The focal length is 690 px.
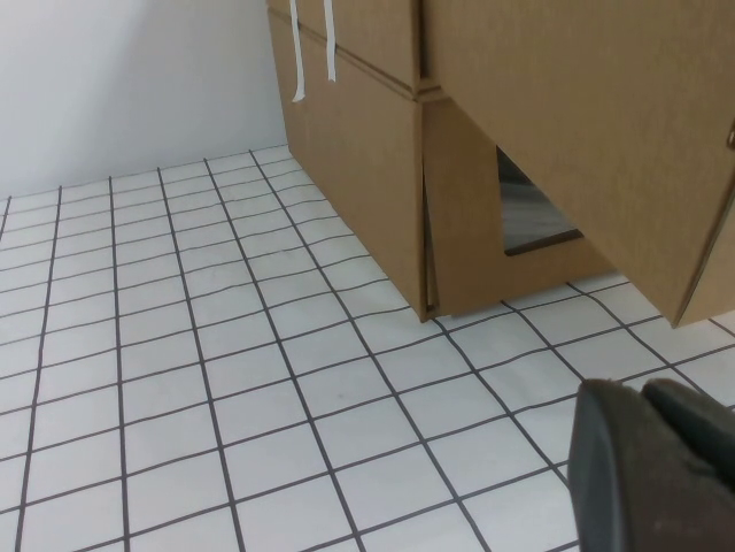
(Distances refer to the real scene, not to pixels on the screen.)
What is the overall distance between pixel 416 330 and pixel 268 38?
0.354 meters

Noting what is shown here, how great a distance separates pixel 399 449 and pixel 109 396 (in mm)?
158

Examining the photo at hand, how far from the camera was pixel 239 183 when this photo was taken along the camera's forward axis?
0.613m

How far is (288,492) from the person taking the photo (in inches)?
11.91

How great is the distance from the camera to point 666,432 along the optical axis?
3.68 inches

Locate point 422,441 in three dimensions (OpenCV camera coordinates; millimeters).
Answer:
(29, 73, 325)

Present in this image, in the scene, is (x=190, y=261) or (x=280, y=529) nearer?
(x=280, y=529)

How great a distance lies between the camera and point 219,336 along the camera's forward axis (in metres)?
0.410

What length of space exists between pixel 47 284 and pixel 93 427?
0.172 m

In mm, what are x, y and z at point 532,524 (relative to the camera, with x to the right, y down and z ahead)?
(70, 97, 284)

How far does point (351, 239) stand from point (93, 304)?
0.181 metres

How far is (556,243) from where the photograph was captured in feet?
1.355

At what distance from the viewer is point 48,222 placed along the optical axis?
1.876 feet

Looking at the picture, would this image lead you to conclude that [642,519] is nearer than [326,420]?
Yes

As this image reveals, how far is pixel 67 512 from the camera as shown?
30.3 cm

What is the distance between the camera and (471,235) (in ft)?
1.274

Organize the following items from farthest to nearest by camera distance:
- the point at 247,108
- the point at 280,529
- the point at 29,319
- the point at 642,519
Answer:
the point at 247,108 → the point at 29,319 → the point at 280,529 → the point at 642,519

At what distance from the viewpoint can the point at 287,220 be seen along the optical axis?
0.543 meters

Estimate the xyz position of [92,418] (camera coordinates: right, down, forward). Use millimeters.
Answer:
(-135, 67, 355)

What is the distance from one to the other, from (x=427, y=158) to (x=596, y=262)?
0.146 metres

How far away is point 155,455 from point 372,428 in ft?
0.336

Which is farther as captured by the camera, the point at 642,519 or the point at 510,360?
the point at 510,360

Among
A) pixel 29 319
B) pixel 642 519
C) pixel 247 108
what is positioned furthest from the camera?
pixel 247 108
